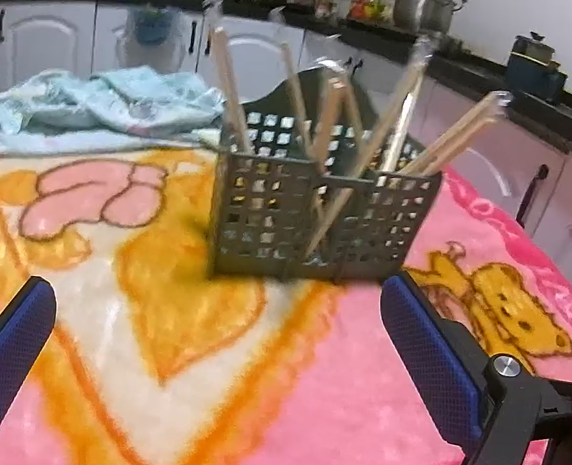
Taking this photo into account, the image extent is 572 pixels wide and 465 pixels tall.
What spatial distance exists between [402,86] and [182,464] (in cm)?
28.7

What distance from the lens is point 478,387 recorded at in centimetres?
7.2

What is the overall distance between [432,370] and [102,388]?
18.8 cm

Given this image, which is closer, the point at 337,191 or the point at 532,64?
the point at 337,191

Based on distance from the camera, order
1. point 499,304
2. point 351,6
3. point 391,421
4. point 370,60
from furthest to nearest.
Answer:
1. point 351,6
2. point 370,60
3. point 499,304
4. point 391,421

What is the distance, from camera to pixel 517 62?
71.7 centimetres

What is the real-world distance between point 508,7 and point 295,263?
138.0cm

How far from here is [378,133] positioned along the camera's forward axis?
0.293 metres

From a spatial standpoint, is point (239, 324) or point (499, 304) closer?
point (239, 324)

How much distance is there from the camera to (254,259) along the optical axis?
0.315m

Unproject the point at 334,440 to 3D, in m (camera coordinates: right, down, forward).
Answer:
(0.033, 0.123, 0.214)

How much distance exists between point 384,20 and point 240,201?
5.507 feet

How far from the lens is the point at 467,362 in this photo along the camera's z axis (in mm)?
79

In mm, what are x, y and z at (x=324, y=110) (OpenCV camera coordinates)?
(25, -73, 234)

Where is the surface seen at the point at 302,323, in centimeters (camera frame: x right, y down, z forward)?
(1.3, 6.7, 29.4)

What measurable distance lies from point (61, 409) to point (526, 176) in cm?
71.1

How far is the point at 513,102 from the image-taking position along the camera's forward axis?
0.598 meters

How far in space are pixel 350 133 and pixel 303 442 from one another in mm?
253

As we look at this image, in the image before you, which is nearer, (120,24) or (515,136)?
(515,136)

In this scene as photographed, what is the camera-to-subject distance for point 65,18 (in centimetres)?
113.4

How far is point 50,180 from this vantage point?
0.363 m

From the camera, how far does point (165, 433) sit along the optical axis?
7.56 inches

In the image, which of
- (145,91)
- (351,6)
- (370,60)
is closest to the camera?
(145,91)
